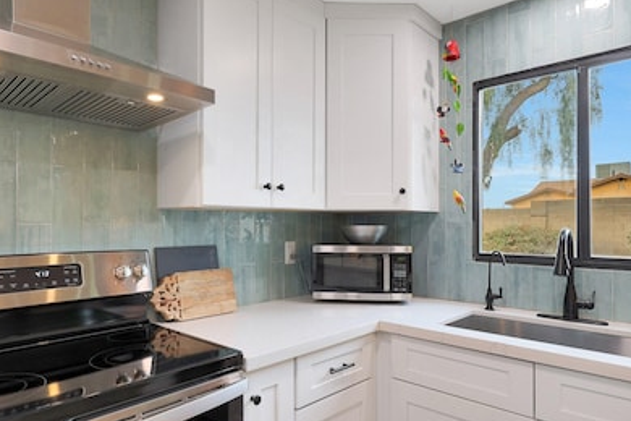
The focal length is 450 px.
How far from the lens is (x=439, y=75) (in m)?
2.47

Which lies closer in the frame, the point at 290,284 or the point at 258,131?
the point at 258,131

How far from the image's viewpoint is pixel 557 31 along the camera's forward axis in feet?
6.89

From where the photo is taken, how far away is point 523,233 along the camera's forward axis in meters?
2.21

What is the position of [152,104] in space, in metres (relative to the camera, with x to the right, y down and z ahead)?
(-0.53, -0.34, 1.45)

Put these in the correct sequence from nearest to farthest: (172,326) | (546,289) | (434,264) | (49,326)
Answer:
(49,326), (172,326), (546,289), (434,264)

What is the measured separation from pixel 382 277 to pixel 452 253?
1.49ft

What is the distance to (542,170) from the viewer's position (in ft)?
7.17

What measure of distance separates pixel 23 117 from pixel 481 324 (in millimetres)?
2008

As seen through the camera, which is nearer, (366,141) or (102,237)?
(102,237)

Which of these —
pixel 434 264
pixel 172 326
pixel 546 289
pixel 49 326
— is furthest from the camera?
pixel 434 264

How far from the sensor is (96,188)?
5.33 feet

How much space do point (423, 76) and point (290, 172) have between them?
897 millimetres

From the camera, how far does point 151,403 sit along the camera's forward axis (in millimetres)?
1059

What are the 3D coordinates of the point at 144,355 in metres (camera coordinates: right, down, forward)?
(-0.50, 0.43, 1.29)

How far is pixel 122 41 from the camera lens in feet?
5.70

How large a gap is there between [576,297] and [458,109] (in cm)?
107

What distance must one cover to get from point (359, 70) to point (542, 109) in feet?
2.92

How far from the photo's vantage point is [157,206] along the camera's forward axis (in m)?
1.80

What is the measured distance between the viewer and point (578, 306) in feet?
6.26

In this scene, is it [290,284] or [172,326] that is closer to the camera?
[172,326]

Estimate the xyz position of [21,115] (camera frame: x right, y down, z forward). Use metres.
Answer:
(-0.97, -0.31, 1.45)

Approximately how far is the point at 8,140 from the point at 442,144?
77.7 inches
